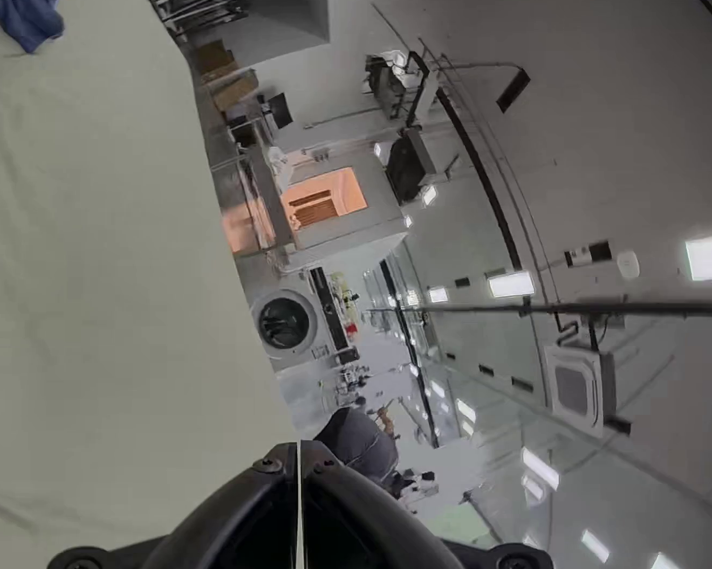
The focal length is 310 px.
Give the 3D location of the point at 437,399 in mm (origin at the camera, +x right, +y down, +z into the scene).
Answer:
(2508, 3354, 8574)

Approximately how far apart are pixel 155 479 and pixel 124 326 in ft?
0.617

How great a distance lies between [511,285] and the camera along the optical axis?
422.1 cm

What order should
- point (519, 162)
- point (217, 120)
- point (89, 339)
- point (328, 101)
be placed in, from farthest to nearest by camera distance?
point (328, 101) > point (519, 162) > point (217, 120) > point (89, 339)

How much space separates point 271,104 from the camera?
16.535 ft

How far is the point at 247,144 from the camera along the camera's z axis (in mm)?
5605

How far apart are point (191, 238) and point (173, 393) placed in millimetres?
379

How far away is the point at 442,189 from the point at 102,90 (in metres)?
9.234

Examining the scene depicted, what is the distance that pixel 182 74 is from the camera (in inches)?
33.93

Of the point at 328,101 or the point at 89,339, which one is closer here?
the point at 89,339

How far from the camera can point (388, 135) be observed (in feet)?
22.103

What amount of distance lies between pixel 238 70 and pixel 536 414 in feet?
27.815

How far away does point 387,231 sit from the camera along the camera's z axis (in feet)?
23.003

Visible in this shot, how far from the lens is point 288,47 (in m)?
4.339

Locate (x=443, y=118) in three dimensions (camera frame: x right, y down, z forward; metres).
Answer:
(2.047, -3.697, 6.159)

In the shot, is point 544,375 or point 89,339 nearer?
point 89,339

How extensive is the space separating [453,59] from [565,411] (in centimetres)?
672.5

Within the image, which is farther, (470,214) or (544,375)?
(470,214)

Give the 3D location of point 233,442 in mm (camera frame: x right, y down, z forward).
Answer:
(-212, 283, 465)

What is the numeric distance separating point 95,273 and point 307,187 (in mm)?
7571

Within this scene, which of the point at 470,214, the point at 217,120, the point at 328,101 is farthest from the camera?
the point at 470,214

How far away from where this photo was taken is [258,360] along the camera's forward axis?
2.644 feet

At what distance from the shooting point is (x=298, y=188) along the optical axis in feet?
23.862
